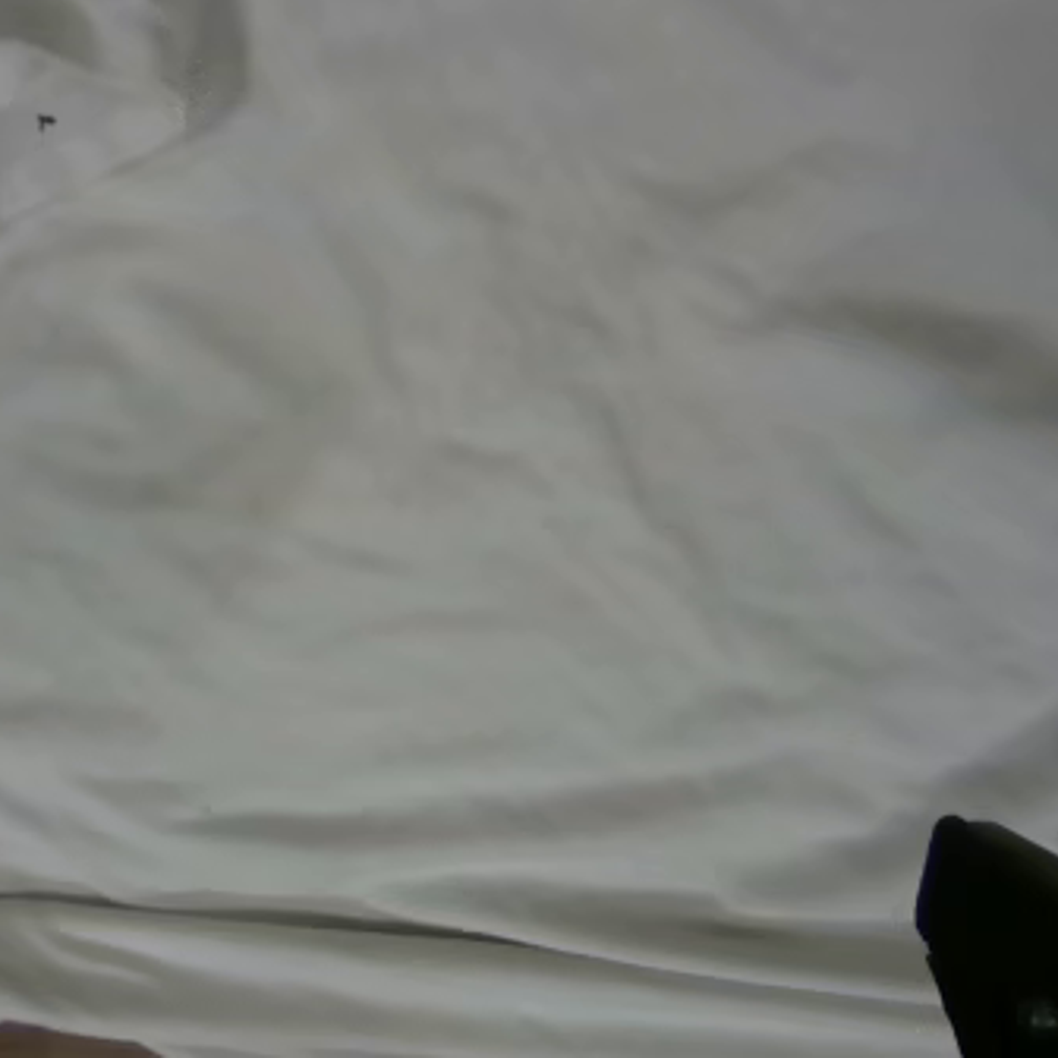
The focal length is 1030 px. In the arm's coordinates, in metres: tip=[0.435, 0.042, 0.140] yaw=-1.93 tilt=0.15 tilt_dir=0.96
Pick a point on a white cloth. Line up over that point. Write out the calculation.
White cloth: at (621, 414)
Spot straight below the gripper: (550, 393)
Offset right in the picture ~ 0.016 m
Offset up in the picture ~ -0.005 m
Picture right, in the arm's axes = (cos(yaw), sin(yaw)) = (cos(-1.93), sin(-1.93)) = (-0.352, -0.936)
Picture up, in the arm's axes = (-sin(yaw), cos(yaw)) = (0.936, -0.352)
Move = offset right * picture right + offset up * picture up = 0.016 * (-0.352, -0.936) + (-0.005) * (0.936, -0.352) = (-0.010, -0.013) m
Target = tip + move = (0.435, 0.042) + (-0.010, -0.013) = (0.425, 0.029) m
Distance to move = sqrt((-0.010)**2 + (-0.013)**2) = 0.016 m
Lined up before the move (within 0.02 m)? 0.016 < 0.02, so yes
